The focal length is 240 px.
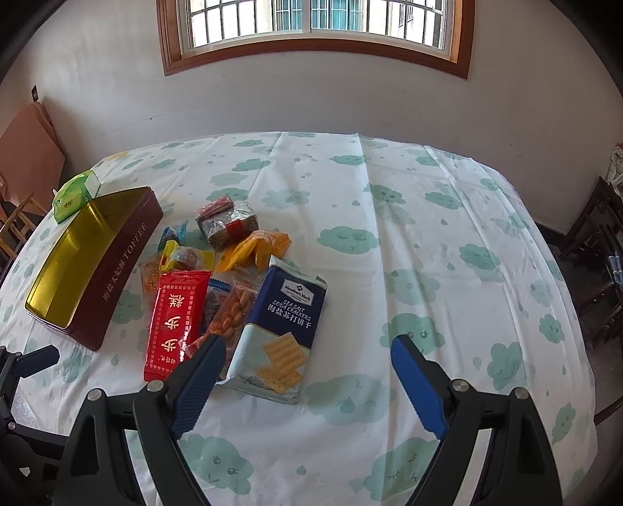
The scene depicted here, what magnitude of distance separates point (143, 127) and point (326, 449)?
1732 mm

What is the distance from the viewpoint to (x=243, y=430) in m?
0.151

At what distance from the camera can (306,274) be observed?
0.801 feet

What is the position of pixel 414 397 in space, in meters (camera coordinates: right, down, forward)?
(0.044, 0.052, 0.080)

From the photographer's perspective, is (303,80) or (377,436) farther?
(303,80)

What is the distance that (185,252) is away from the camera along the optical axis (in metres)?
0.226

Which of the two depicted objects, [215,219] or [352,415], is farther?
[215,219]

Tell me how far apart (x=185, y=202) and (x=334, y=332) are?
29.4 centimetres

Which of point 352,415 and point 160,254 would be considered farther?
point 160,254

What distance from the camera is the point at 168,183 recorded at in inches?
14.78

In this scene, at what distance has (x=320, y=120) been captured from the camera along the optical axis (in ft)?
3.293

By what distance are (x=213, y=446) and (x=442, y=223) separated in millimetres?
370

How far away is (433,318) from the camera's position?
209 mm

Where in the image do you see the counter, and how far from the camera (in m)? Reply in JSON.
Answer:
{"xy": [428, 241], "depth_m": 0.273}

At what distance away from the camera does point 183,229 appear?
0.255 meters

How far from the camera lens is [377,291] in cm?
23.0

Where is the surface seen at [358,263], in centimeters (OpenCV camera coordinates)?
(5.6, -0.6, 25.2)

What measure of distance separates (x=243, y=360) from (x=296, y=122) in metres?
1.176
